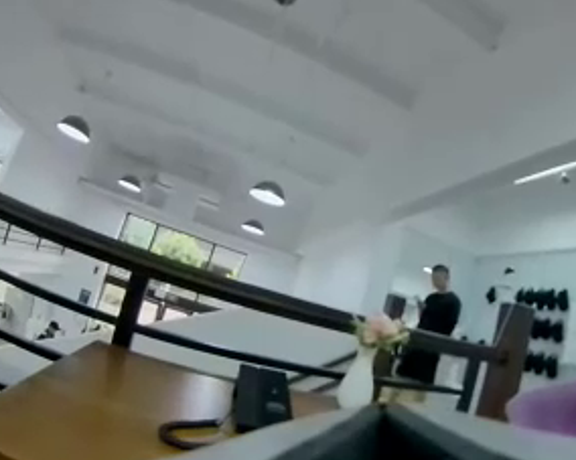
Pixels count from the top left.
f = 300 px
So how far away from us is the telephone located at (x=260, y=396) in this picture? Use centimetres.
69 centimeters
